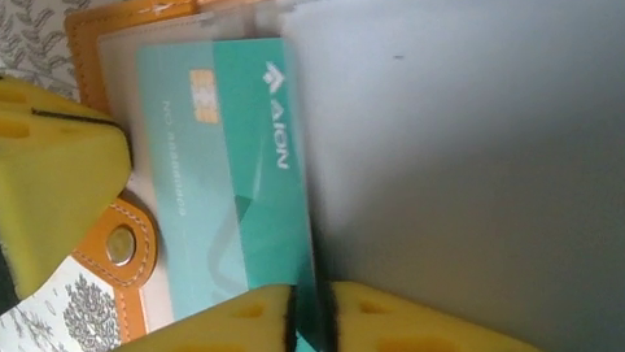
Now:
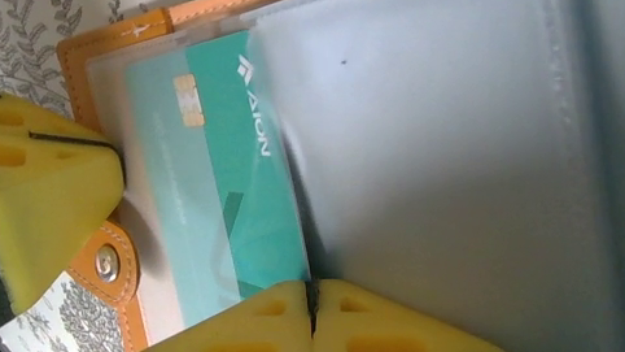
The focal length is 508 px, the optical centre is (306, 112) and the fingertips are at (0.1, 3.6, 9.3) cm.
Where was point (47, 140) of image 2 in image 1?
[51, 117]
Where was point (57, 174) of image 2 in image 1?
[62, 147]
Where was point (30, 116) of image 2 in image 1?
[33, 96]
